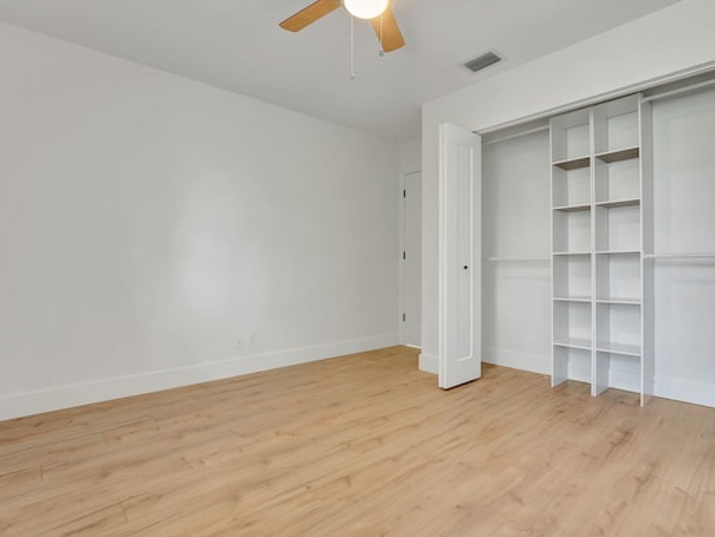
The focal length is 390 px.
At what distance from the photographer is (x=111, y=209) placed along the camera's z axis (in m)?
3.23

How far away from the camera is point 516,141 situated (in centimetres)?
395

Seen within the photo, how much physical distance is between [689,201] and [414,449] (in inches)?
108

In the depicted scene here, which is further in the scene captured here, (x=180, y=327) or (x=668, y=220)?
(x=180, y=327)

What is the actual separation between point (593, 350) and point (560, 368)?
0.45m

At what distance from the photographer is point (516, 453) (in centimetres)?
219

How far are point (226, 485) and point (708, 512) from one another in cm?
214

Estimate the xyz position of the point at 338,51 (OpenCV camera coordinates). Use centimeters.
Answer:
(-15, -170, 307)

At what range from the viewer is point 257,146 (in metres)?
4.05

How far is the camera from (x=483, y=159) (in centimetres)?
425

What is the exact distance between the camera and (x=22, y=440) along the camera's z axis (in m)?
2.47

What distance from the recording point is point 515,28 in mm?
2713

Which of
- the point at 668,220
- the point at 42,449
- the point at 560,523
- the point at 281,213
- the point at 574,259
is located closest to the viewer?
the point at 560,523

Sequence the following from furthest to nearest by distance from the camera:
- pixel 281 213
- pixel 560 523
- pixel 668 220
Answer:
pixel 281 213
pixel 668 220
pixel 560 523

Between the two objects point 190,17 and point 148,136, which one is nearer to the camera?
point 190,17

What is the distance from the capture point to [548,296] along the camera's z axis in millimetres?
3756

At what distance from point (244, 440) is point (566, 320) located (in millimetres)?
2878

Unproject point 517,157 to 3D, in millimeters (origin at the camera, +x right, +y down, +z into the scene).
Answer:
(1659, -1151, 3965)

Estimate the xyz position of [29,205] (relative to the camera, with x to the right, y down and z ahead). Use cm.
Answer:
(-233, -45, 291)

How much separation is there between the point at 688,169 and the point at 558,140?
989 mm

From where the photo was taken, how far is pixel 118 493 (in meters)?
1.89

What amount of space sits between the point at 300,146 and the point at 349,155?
0.69 m

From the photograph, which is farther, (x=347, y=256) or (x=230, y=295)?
(x=347, y=256)
